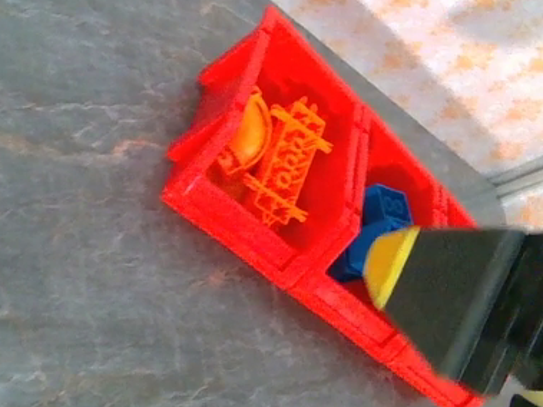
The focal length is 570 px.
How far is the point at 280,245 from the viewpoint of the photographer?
40.0 centimetres

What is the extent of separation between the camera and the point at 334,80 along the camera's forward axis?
0.47m

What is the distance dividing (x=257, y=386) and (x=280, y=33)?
26.6 cm

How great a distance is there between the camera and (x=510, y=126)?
2.811 feet

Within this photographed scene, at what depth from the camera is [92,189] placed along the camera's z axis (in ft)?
1.15

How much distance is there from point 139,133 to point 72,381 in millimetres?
180

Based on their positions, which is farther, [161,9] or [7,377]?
[161,9]

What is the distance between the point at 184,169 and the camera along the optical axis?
36.2 cm

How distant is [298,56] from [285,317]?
208mm

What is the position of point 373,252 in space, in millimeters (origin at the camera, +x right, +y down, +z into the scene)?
(43, 21, 248)

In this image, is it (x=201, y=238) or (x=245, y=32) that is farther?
(x=245, y=32)

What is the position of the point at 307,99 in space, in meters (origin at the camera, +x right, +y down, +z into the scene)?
(0.030, -0.088, 0.487)

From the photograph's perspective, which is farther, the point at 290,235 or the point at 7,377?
the point at 290,235

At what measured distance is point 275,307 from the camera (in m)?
0.44

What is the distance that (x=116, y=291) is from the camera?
1.104ft

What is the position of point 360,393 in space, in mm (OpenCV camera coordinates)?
(74, 160, 478)

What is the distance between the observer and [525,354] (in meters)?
0.20

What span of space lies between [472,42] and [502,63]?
0.202 ft

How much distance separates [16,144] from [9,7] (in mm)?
99

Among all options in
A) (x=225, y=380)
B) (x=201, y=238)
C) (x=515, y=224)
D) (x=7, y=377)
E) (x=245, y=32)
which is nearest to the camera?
(x=7, y=377)

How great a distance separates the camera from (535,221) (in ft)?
3.02

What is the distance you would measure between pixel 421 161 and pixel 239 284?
0.42 meters

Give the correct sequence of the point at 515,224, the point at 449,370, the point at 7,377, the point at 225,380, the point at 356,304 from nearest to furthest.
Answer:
the point at 449,370 → the point at 7,377 → the point at 225,380 → the point at 356,304 → the point at 515,224
